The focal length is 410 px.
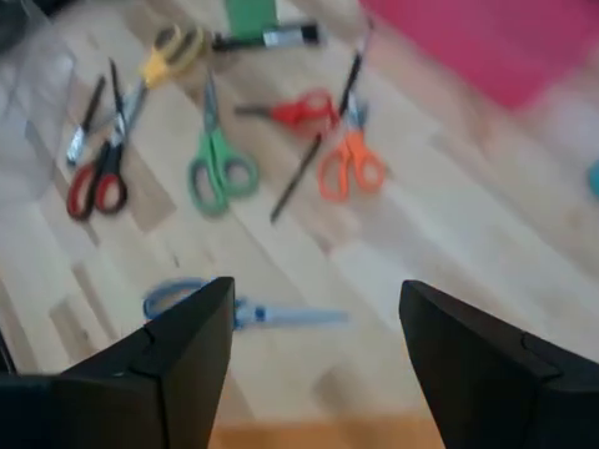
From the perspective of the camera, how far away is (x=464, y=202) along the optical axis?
38.8 cm

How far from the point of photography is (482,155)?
1.320ft

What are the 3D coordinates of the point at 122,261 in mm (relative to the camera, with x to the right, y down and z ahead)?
(-189, 39, 428)

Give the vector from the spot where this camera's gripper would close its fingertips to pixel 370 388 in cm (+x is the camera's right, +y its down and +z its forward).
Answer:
(5.3, 11.9, 23.5)

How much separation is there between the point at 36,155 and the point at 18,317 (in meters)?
0.206

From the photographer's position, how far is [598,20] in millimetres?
429

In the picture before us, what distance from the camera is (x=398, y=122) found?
0.431 meters

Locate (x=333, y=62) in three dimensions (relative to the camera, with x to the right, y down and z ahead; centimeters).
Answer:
(3.9, -18.7, 47.4)

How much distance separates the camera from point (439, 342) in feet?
0.277

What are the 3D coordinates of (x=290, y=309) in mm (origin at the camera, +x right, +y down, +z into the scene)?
(-9, 79, 377)

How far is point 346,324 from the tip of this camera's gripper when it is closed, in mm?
268

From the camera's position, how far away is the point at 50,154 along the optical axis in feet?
1.634

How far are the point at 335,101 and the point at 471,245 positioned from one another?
0.210m

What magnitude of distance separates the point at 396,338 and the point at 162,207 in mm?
277

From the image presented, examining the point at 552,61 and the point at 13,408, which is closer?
the point at 13,408

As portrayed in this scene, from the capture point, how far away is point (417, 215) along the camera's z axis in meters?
0.392

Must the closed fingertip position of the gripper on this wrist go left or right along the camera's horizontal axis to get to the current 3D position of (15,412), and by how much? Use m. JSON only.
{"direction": "left", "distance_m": 0.030}

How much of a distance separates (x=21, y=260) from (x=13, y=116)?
21.7 centimetres

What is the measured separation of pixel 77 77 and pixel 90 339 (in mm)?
358

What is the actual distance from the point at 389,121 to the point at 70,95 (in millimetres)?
420

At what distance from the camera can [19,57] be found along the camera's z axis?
0.576 m

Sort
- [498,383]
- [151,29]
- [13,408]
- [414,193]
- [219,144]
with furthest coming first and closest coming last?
[151,29] → [219,144] → [414,193] → [498,383] → [13,408]

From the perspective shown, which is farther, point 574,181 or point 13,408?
point 574,181

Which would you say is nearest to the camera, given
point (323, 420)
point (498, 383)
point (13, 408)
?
point (13, 408)

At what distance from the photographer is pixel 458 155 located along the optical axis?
40.7cm

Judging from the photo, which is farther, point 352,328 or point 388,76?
point 388,76

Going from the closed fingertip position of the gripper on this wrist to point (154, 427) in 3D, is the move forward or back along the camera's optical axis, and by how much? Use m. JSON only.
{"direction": "back", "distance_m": 0.054}
